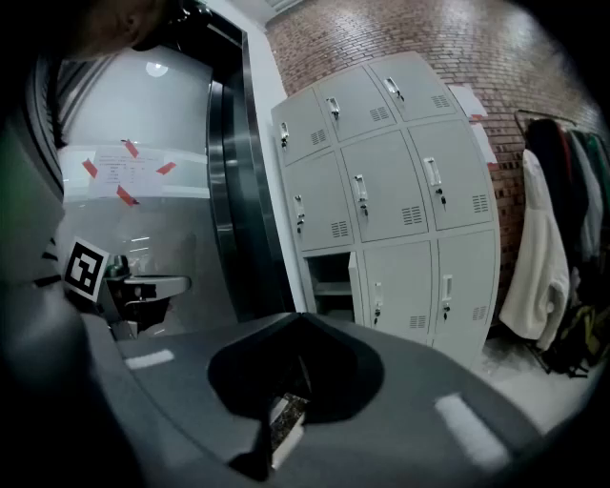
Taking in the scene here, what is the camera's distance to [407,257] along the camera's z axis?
19.05 inches

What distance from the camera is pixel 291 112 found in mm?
611

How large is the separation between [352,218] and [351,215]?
0.012 metres

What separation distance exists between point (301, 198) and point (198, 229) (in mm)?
476

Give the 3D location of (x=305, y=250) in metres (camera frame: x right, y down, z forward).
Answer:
(0.000, 0.036, 0.690)

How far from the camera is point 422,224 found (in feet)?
1.448

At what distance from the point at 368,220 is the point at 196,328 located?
2.685 ft

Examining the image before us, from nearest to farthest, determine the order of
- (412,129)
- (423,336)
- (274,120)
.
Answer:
(412,129) < (423,336) < (274,120)

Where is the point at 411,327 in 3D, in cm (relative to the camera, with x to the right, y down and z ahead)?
(46.5, 37.3, 49.5)

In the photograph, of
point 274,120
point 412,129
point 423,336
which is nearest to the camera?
point 412,129

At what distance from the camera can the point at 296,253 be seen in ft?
2.354

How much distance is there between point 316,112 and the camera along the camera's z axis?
21.71 inches

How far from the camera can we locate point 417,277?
0.470m

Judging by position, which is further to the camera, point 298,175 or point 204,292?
point 298,175

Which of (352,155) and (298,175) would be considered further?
(298,175)

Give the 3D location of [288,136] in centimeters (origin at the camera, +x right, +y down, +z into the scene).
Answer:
(-8.8, -54.6, 64.2)

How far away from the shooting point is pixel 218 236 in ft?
1.936

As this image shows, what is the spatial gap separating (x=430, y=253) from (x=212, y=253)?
0.883 m

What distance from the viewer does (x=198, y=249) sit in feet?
1.697

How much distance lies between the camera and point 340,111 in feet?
1.650

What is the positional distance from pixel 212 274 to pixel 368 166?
784 millimetres

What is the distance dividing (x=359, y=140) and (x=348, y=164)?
114mm
